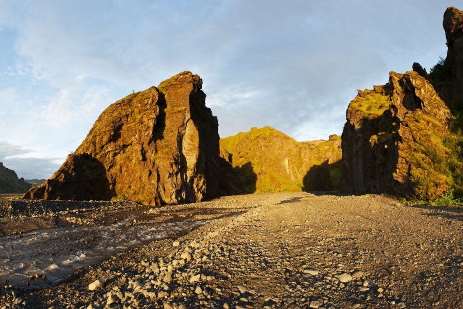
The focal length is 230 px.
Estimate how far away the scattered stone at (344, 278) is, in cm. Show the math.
Edge pixels: (337, 278), (352, 278)
Physical size ≈ 37.8 cm
Size in pixels = 352 − 337 = 15 px
Depth = focal length × physical size / size in pixels = 230 × 37.8 / 15 = 579.6 cm
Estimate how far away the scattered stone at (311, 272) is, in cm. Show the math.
Edge pixels: (303, 270), (318, 273)
Physical size ≈ 40.9 cm
Size in pixels = √((318 − 303)² + (273 − 270)²) = 15 px
Depth = focal length × physical size / size in pixels = 230 × 40.9 / 15 = 627.1 cm
